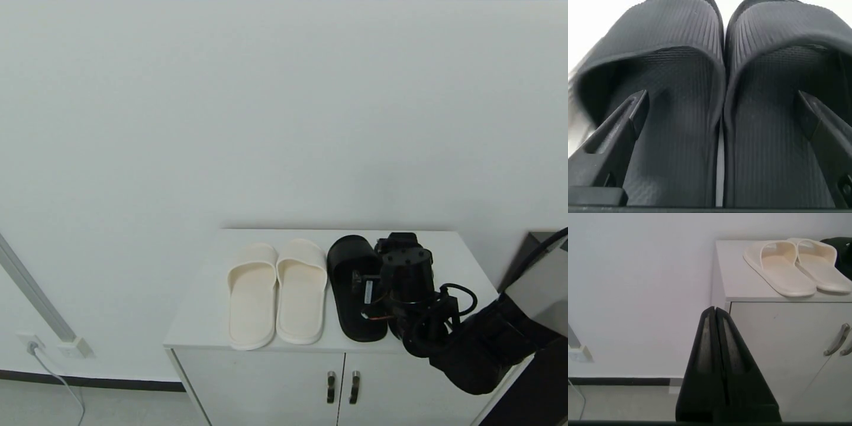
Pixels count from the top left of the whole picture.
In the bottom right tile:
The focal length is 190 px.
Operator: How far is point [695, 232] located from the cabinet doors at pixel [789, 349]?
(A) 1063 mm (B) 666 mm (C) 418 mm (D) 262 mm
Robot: C
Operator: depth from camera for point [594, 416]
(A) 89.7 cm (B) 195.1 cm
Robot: A
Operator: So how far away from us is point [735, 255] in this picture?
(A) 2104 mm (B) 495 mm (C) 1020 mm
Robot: B
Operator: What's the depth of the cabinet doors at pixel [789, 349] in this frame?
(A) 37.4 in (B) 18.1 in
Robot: B
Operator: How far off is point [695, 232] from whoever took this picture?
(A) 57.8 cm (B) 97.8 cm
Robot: A
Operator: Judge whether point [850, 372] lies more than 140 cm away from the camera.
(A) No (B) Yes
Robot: A
